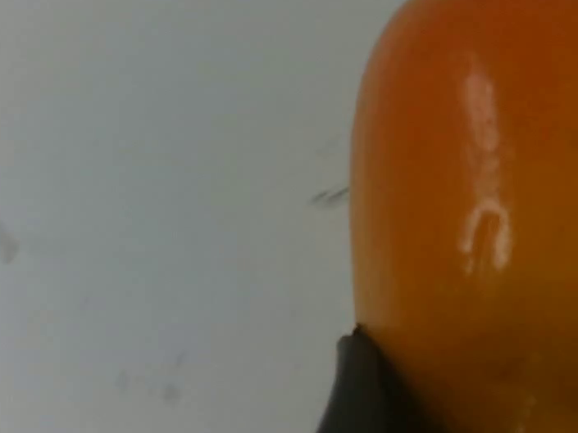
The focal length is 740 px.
Q: How far is pixel x=66, y=21 from where the picture was taken?
(A) 188mm
(B) 284mm
(C) 430mm
(D) 649mm
A: (A)
Q: How much distance separates the camera from pixel x=118, y=336?
(A) 198mm
(B) 283mm
(C) 403mm
(D) 139mm
A: (A)
Q: What's the range from the camera to pixel x=279, y=91?
(A) 194mm
(B) 363mm
A: (A)
Q: Depth to pixel x=240, y=194, please.
(A) 102mm
(B) 53mm
(C) 197mm
A: (C)
